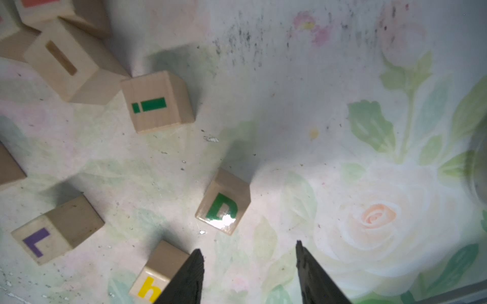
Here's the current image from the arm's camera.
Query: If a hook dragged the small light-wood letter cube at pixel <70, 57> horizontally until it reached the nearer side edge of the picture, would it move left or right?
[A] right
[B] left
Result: [B]
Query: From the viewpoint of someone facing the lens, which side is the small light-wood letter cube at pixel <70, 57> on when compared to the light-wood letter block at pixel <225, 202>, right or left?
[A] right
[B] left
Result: [A]
